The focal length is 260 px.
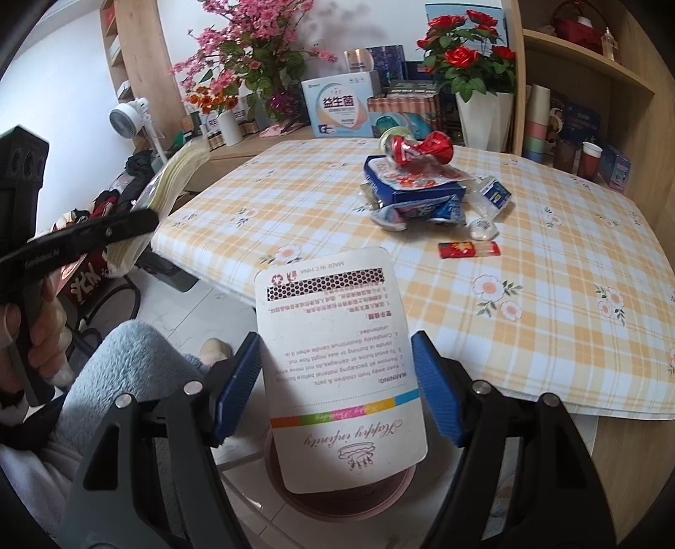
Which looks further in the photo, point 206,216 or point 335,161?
point 335,161

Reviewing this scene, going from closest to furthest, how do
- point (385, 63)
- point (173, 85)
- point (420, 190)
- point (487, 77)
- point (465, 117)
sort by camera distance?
1. point (420, 190)
2. point (487, 77)
3. point (465, 117)
4. point (385, 63)
5. point (173, 85)

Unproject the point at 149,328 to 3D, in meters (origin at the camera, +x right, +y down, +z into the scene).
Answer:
(-0.295, 0.090, 0.321)

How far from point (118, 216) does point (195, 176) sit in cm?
151.8

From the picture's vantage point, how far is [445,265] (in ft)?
0.972

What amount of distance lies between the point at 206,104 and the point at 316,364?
143.1cm

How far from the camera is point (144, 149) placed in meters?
1.413

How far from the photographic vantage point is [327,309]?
115mm

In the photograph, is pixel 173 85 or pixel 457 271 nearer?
pixel 457 271

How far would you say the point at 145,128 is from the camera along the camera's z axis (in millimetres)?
1192

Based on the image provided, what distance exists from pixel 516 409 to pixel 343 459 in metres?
0.071

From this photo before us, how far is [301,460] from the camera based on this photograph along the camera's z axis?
0.088 m

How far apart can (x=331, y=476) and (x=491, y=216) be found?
37.7 cm

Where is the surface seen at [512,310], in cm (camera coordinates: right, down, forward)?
(18.8, 4.3, 23.2)

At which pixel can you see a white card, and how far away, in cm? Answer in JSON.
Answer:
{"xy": [337, 350], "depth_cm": 10.7}

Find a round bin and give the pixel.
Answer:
[337, 498]

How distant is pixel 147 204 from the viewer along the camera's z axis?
0.484 ft

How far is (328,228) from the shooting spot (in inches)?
15.34

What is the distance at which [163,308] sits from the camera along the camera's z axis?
1.057 m
